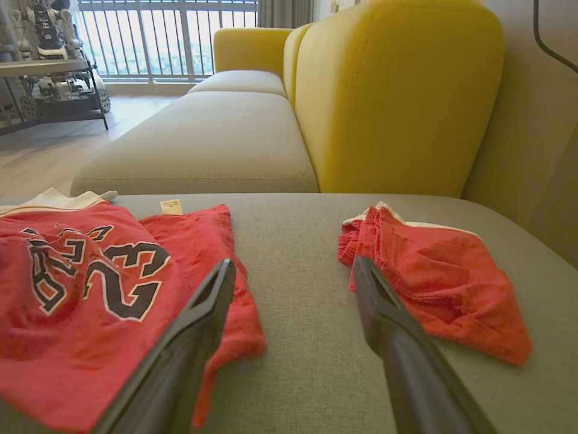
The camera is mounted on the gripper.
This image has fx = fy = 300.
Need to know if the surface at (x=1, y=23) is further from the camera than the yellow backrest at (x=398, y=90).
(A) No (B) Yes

B

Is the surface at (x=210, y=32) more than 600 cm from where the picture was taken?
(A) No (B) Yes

A

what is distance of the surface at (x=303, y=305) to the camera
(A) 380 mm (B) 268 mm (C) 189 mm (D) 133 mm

B

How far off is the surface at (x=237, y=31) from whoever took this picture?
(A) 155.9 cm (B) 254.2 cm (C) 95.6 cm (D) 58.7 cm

B

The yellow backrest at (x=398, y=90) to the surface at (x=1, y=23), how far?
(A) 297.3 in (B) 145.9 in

B

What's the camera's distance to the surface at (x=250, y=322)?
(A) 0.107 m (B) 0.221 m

B

